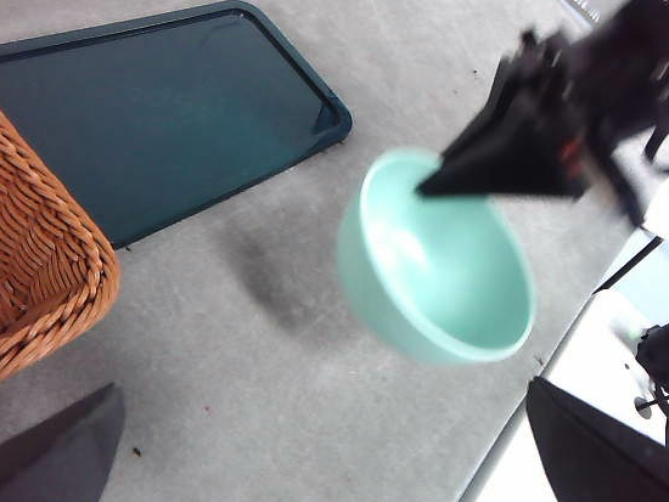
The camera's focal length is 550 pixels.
1. The hanging bowl at 440,257 — depth? [centimetres]
37.2
2. distance the spot at 309,118 and the tray at 150,105
[centimetres]
13.4
3. What's the depth of the tray at 150,105 in this frame? [centimetres]
40.4
4. Depth ordering question: the spot at 139,11 in front of the spot at 408,88 relative to the camera?
yes
